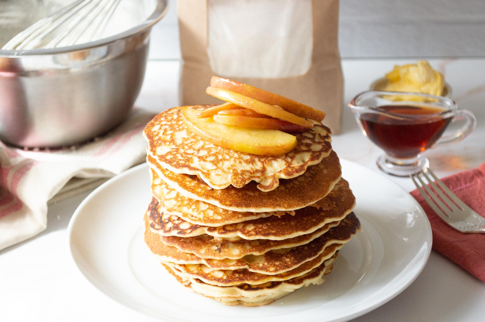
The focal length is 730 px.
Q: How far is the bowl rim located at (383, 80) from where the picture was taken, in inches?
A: 27.8 in
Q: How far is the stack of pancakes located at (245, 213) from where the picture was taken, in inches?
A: 17.8 in
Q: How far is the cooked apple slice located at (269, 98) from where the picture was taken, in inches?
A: 18.6 in
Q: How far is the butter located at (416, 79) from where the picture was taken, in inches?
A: 26.6 in
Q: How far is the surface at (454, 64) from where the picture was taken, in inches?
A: 33.3 in
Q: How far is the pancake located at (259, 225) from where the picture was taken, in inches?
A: 17.9 in
